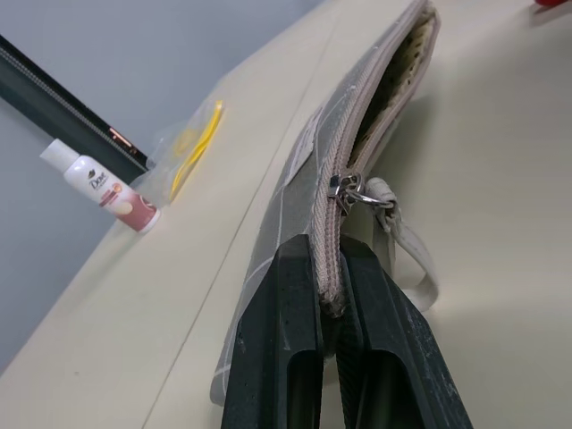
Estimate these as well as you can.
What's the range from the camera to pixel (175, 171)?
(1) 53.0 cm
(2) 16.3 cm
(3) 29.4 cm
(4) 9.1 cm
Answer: (1) 53.0 cm
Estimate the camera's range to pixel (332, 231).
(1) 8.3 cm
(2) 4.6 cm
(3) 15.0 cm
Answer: (1) 8.3 cm
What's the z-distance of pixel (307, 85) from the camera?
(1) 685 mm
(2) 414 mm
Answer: (2) 414 mm
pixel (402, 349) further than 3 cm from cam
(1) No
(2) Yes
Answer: (2) Yes
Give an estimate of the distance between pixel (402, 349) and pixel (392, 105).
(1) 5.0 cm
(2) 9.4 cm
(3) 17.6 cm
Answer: (2) 9.4 cm
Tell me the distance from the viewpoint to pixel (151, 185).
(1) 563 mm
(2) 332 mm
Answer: (1) 563 mm
